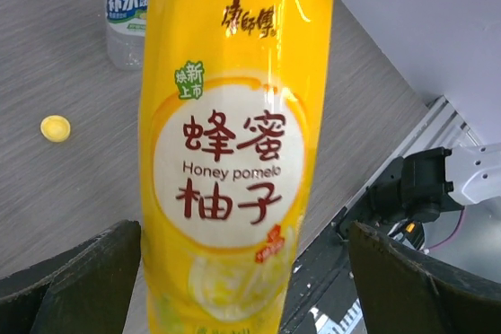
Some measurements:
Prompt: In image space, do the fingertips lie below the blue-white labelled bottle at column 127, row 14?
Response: yes

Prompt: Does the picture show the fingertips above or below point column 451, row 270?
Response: above

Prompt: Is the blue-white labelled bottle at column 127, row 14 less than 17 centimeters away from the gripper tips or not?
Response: no

